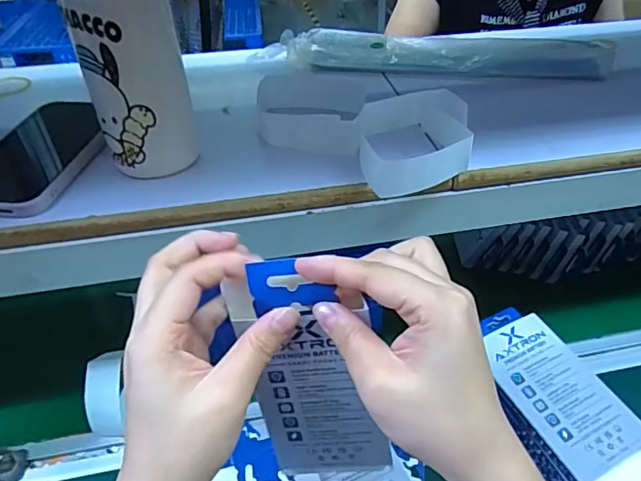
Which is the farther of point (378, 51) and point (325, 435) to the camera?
point (378, 51)

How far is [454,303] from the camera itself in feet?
0.77

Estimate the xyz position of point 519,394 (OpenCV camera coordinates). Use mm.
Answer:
(163, 126, 412)

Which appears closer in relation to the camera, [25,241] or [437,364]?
[437,364]

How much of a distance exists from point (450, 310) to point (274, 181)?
0.21 metres

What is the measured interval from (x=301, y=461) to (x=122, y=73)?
27.9cm

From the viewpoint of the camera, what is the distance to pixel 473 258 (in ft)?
2.00

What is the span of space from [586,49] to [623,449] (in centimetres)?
37.0

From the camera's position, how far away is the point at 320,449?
343 mm

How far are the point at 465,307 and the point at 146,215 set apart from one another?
22.3cm

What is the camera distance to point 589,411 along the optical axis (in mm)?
400

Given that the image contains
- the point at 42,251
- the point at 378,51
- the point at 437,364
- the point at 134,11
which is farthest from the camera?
the point at 378,51

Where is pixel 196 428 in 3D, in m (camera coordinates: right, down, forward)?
(-0.058, 0.088, 0.244)

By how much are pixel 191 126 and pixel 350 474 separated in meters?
0.30

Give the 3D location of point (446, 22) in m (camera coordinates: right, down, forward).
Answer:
(0.244, -0.420, 0.976)

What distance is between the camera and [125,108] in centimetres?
34.1

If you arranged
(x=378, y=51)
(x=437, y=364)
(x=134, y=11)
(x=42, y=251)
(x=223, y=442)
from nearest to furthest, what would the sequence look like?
1. (x=437, y=364)
2. (x=223, y=442)
3. (x=134, y=11)
4. (x=42, y=251)
5. (x=378, y=51)

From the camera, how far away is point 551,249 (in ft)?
1.89

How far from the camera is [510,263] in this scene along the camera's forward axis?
1.986 feet

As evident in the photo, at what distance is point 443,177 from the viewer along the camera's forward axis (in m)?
0.36

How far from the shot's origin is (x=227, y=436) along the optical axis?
254 millimetres

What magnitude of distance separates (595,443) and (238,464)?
0.905 ft
